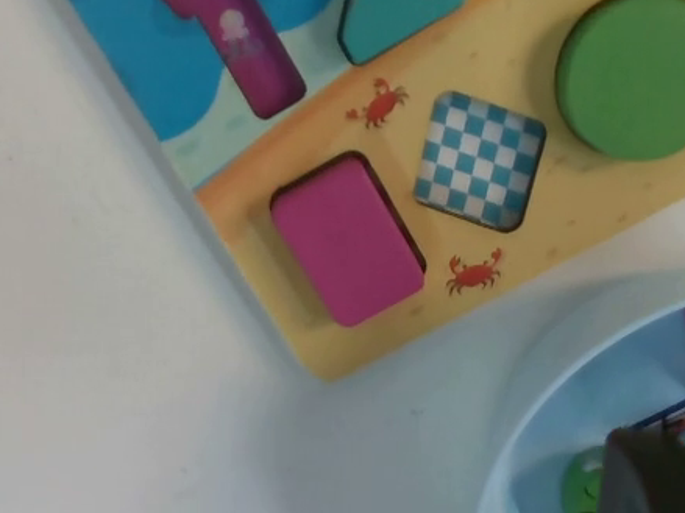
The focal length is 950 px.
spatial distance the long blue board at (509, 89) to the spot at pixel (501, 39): 1 cm
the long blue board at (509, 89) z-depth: 20 cm
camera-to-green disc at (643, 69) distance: 19 cm
